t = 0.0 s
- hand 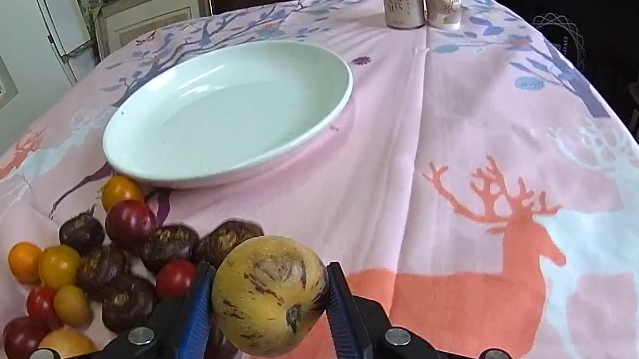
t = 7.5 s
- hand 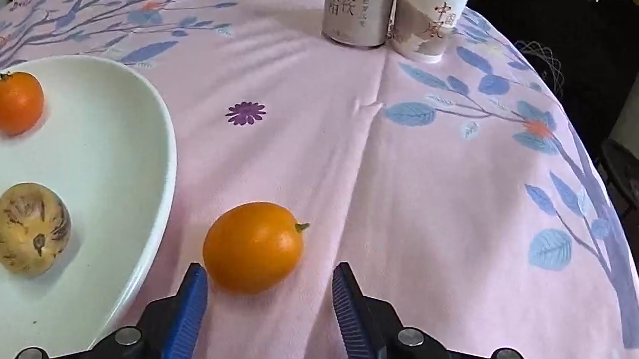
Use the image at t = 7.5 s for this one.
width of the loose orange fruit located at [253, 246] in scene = 35 mm
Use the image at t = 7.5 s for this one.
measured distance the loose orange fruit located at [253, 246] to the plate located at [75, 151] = 135 mm
